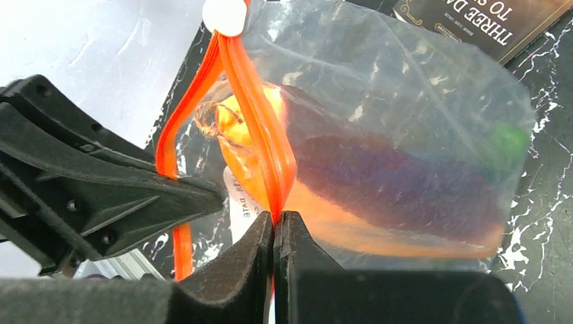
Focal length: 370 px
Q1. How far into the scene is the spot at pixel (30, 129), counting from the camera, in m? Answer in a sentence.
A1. Looking through the camera, the spot at pixel (30, 129) is about 0.184m away.

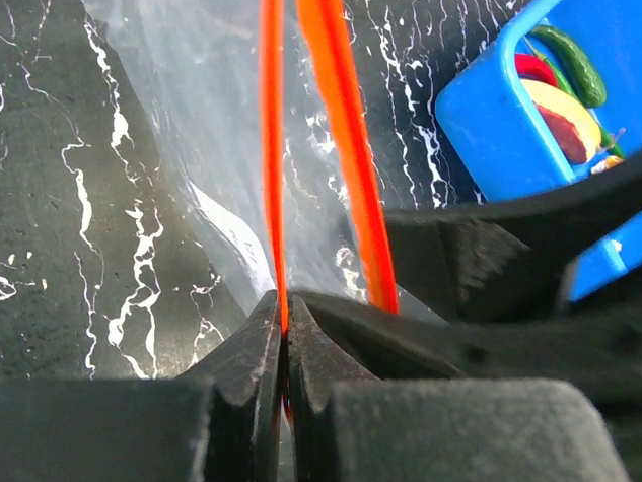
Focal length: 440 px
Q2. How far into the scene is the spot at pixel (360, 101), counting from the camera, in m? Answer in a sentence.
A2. Looking through the camera, the spot at pixel (360, 101) is about 0.451m away.

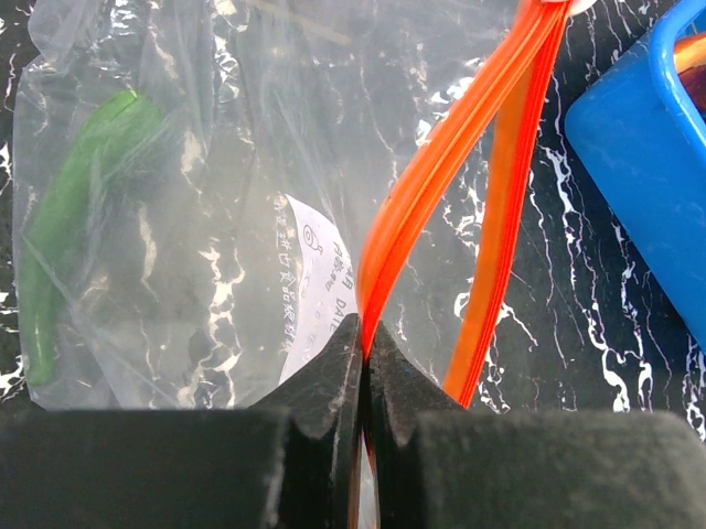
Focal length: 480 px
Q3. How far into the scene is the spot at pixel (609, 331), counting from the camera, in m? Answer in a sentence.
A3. Looking through the camera, the spot at pixel (609, 331) is about 0.438m away.

